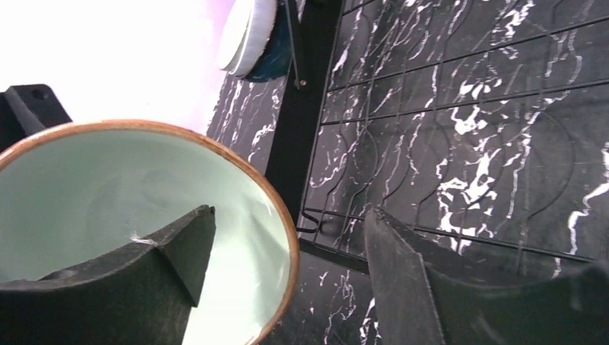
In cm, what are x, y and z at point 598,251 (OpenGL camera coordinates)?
(15.5, -4.2, -18.0)

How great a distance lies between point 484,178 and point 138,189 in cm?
21.5

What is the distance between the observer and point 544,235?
0.201 meters

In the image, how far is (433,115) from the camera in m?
0.283

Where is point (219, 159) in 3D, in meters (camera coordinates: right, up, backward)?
(-0.031, 0.005, -0.124)

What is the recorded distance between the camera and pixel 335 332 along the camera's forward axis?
0.317m

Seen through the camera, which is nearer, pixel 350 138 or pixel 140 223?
pixel 140 223

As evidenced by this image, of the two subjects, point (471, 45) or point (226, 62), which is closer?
point (471, 45)

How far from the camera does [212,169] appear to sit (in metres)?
0.133

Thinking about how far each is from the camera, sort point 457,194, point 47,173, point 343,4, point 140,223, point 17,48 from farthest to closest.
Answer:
1. point 17,48
2. point 343,4
3. point 457,194
4. point 140,223
5. point 47,173

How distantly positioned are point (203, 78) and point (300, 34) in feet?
1.386

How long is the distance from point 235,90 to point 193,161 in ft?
1.810

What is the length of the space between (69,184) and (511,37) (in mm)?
282

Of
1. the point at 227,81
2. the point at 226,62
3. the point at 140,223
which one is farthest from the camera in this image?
the point at 227,81

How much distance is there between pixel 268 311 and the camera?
0.493 feet

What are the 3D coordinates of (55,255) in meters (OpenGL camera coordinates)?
(-0.103, -0.034, -0.142)

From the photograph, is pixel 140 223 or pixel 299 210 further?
pixel 299 210

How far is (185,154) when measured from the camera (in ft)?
0.425

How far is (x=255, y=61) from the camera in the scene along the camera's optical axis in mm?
435

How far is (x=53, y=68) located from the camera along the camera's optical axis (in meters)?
0.583

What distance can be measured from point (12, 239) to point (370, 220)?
0.136 meters

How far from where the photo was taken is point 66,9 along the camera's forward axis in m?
0.564

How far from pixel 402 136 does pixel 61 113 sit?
0.255 m
